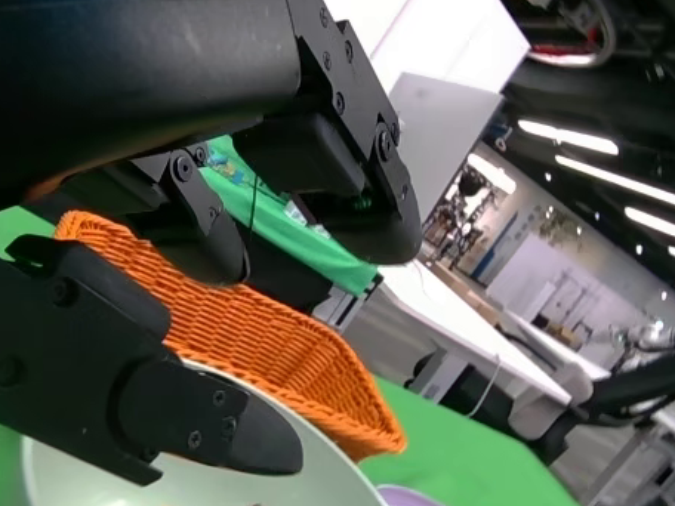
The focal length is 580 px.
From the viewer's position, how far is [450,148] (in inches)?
56.24

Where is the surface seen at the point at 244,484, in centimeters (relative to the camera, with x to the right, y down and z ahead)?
(-5.7, 14.3, 35.4)

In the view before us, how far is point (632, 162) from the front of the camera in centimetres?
568.6

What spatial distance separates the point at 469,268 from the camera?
5570mm

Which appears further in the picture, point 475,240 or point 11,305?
point 475,240

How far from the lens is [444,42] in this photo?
2219mm

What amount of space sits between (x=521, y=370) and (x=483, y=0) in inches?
59.79

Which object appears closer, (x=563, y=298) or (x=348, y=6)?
(x=348, y=6)

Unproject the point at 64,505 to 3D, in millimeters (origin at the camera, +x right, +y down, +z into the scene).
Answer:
(-137, 126, 281)

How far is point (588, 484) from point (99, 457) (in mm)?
3528

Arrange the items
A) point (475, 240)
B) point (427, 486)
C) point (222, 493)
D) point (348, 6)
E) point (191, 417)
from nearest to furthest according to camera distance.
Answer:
point (191, 417), point (222, 493), point (427, 486), point (348, 6), point (475, 240)

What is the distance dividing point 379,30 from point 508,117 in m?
3.971

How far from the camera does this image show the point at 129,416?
0.074 meters

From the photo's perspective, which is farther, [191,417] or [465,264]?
[465,264]

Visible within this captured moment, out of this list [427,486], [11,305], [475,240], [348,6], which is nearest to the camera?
[11,305]

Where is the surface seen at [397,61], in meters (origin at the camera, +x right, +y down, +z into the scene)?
(0.223, -0.715, 2.166)

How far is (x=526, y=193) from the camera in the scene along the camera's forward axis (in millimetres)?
5531

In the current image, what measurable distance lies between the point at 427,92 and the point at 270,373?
1.261m

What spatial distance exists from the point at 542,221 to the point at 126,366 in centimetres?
587.2

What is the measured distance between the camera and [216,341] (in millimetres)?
524

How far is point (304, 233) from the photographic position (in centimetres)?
103.7

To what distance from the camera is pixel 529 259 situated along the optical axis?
5663 mm

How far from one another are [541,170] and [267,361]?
554.8 centimetres
